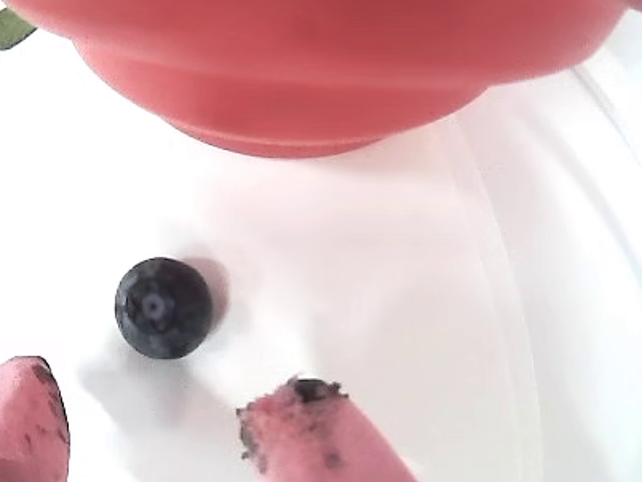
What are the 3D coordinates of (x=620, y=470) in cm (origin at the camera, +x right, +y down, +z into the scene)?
(5.6, 4.4, 11.9)

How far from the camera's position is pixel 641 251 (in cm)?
11.8

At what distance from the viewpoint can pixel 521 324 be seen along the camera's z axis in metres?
0.12

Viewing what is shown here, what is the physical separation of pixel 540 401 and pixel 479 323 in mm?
19

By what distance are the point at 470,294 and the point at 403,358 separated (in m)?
0.02

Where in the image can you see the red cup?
(324,2)

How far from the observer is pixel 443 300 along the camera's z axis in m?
0.12

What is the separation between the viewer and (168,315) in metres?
0.13

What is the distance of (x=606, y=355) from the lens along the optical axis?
0.394 ft

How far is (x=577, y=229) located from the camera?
119mm

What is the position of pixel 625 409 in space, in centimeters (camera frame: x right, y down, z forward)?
(5.7, 3.3, 11.9)

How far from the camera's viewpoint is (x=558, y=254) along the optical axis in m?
0.12

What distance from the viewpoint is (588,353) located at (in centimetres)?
12.0
